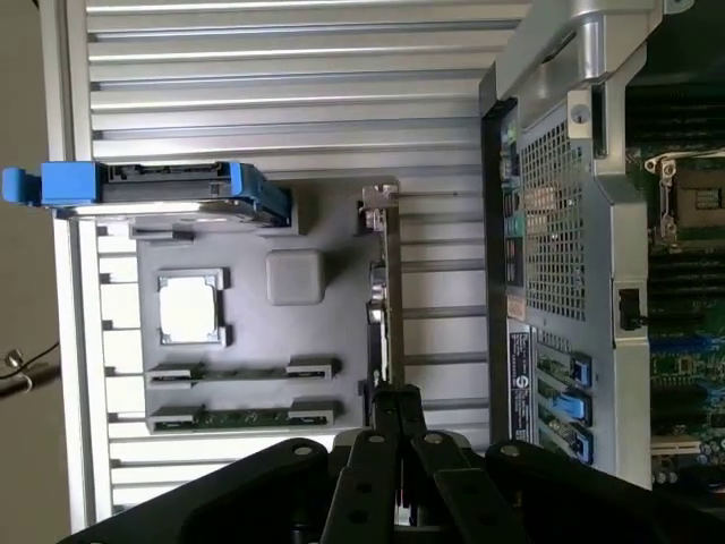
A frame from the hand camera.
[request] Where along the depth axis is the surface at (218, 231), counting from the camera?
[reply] approximately 0.360 m
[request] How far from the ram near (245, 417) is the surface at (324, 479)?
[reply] approximately 0.278 m
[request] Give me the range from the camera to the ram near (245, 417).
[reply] approximately 0.357 m
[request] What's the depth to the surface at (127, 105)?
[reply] approximately 0.370 m
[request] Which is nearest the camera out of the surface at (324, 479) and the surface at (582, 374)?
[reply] the surface at (324, 479)
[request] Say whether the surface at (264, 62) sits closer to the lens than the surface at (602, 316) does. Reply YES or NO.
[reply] NO
